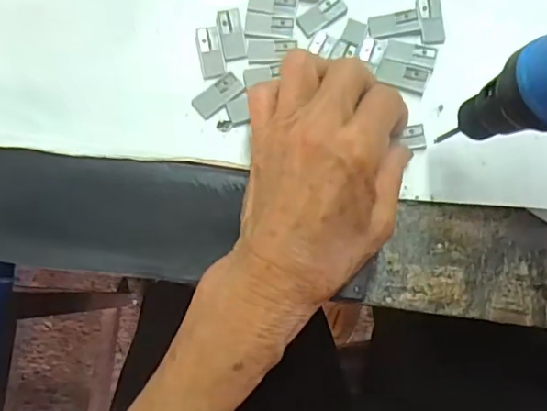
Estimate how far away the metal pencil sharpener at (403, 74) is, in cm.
28.0
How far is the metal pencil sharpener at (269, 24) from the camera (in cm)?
28.4
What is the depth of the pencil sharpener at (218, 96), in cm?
27.6
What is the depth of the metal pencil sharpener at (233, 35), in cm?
28.2
